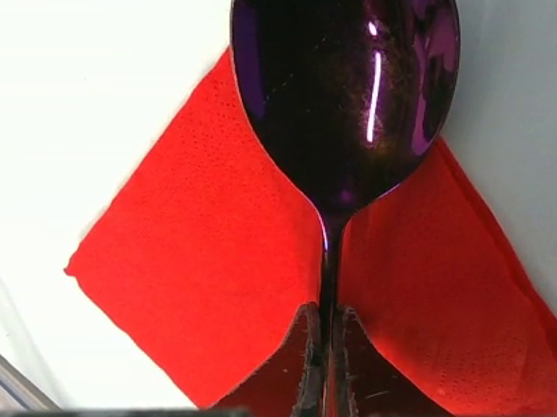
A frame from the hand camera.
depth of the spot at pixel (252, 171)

Roughly 14.4 centimeters from the viewpoint.

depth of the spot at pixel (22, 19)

Roughly 18.7 centimeters from the viewpoint.

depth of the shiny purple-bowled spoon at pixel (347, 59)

Roughly 9.4 centimeters from the viewpoint.

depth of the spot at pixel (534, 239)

Roughly 9.8 centimeters from the viewpoint.

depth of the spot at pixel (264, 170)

Roughly 14.0 centimeters from the viewpoint.

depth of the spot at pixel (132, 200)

Roughly 19.8 centimeters from the viewpoint.

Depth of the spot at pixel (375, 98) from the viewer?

That's 9.6 centimeters.

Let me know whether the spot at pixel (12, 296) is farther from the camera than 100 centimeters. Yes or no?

no

